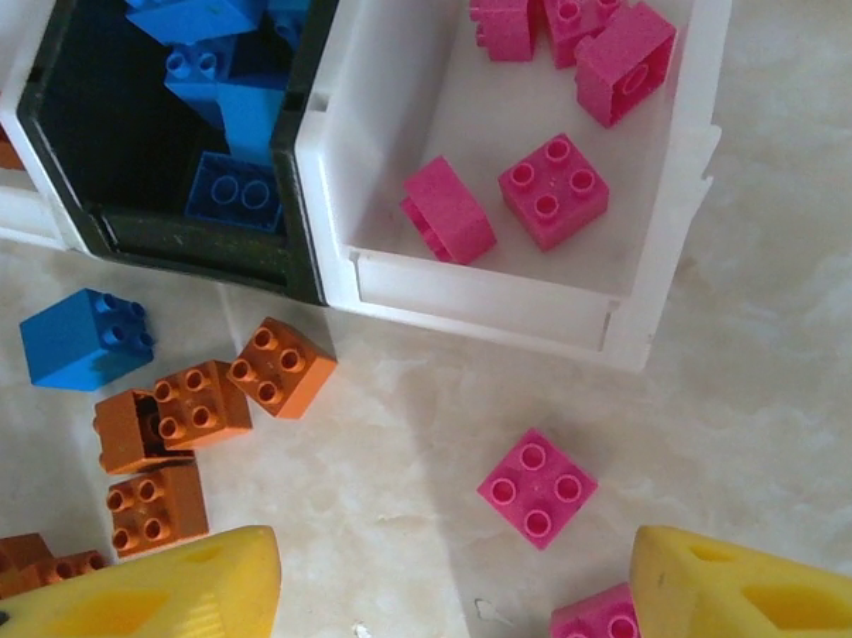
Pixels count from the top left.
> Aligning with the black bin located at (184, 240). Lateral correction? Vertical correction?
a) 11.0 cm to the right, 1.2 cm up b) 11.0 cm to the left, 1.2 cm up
b) 11.0 cm to the left, 1.2 cm up
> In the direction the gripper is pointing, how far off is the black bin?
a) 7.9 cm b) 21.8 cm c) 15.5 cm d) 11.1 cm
c) 15.5 cm
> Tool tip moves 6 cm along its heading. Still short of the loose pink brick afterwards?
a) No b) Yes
b) Yes
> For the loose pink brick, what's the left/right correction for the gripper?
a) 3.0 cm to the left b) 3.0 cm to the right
b) 3.0 cm to the right
